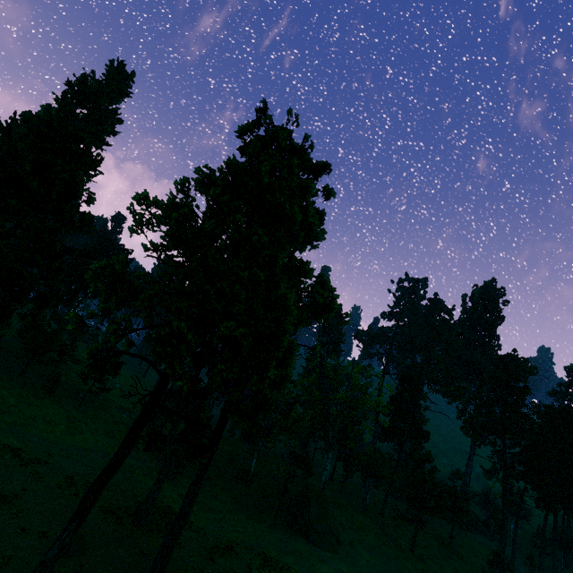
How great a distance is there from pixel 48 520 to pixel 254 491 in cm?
2871

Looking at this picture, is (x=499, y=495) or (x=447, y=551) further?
(x=499, y=495)

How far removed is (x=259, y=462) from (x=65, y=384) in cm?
3552

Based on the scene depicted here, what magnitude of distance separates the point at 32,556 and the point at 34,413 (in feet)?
65.3

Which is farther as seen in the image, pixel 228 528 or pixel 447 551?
pixel 447 551

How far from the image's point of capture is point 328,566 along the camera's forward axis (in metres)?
31.9

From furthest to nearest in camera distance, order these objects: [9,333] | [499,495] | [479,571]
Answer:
[499,495]
[9,333]
[479,571]

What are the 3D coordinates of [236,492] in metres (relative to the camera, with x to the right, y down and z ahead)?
(-7.18, 29.80, 41.38)

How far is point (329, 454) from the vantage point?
152 feet

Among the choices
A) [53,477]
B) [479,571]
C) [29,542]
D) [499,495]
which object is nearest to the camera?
[29,542]

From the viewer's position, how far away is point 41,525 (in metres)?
20.7

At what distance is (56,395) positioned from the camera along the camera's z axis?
3925 centimetres

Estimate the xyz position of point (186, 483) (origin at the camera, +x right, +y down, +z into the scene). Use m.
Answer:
(-13.36, 26.42, 38.34)

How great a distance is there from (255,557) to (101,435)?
24.1m

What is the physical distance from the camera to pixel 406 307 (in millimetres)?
77312

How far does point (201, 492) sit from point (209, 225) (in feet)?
134

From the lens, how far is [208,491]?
39.1 metres

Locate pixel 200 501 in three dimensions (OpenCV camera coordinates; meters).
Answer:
(-10.71, 26.96, 35.88)

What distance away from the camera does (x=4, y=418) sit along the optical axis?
29812 mm

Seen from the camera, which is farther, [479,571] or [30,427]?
[479,571]

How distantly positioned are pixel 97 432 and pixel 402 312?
6901 centimetres

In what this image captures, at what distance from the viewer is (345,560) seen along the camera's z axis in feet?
116

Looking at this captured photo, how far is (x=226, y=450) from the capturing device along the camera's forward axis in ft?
183
